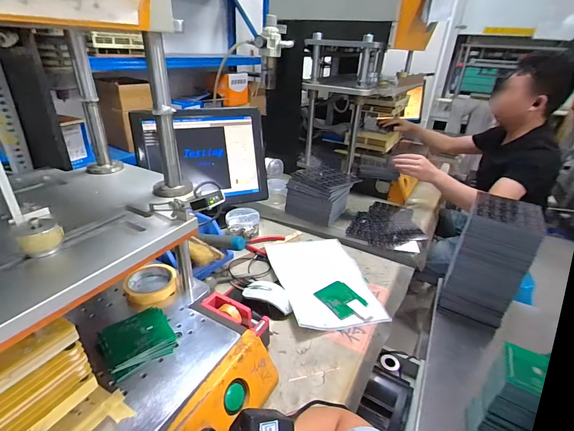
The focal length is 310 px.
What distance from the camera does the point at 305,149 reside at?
1232 millimetres

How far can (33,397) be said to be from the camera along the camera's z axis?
0.327 meters

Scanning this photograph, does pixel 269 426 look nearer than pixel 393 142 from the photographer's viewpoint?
Yes

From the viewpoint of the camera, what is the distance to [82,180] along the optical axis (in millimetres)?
535

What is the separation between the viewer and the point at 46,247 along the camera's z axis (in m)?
0.344

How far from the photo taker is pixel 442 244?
1.304 metres

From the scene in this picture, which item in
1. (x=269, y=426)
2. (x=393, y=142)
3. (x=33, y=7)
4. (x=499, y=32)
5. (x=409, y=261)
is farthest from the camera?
(x=499, y=32)

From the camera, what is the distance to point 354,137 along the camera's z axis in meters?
1.115

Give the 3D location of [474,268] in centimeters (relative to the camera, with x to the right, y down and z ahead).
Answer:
(43.9, 12.3, 73.5)

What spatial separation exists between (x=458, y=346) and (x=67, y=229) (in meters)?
0.811

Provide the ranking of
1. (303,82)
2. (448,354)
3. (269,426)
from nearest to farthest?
(269,426) → (448,354) → (303,82)

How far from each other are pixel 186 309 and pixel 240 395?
0.556 feet

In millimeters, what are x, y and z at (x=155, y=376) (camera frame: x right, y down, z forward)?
(-182, 223, 437)

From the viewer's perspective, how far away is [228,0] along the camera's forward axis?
7.795 feet

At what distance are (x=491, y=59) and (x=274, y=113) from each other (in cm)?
177.6

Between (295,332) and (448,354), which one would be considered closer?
(295,332)

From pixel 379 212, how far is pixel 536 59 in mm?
822

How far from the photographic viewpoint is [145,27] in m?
0.316

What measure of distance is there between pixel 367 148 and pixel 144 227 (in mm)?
1123

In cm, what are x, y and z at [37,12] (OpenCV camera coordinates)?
(-19.0, -15.5, 24.0)

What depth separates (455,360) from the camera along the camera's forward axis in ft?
2.295

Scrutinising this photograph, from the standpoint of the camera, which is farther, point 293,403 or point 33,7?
point 293,403

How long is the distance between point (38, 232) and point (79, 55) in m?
0.315
